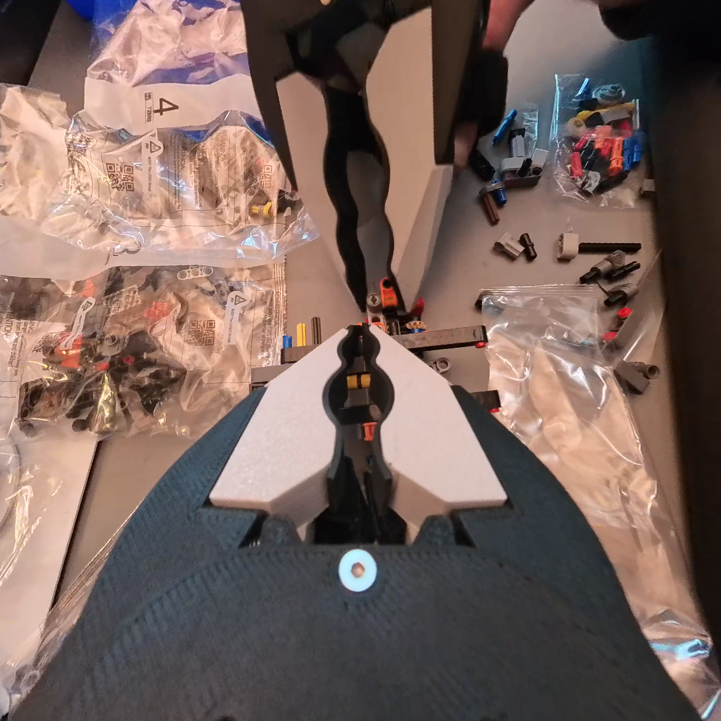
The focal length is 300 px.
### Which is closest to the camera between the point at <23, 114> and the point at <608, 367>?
The point at <608, 367>.

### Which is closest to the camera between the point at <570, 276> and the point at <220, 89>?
The point at <570, 276>.

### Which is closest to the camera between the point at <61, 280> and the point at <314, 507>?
The point at <314, 507>.

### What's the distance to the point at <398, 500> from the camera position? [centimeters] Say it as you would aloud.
Seven centimetres.

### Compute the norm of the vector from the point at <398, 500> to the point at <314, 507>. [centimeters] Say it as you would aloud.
Two centimetres.

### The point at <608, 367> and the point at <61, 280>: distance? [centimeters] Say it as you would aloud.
Thirty-four centimetres.

